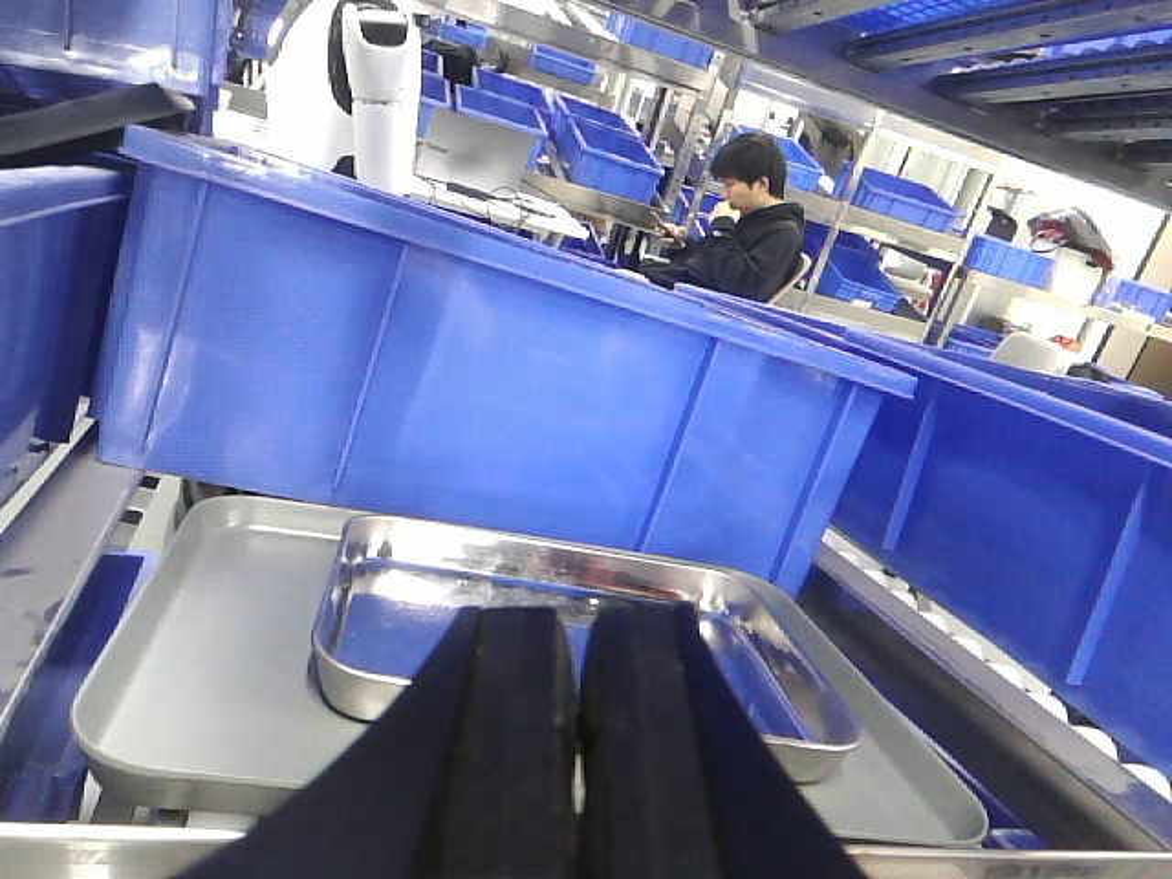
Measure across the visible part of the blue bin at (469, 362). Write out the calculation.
Real span: about 46.5 cm
Edge pixels: (116, 292), (862, 441)
Span in pixels = sqrt((862 - 116)^2 + (441 - 292)^2) = 761 px
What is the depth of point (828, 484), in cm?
62.3
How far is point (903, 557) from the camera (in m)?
0.747
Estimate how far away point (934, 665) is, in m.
0.655
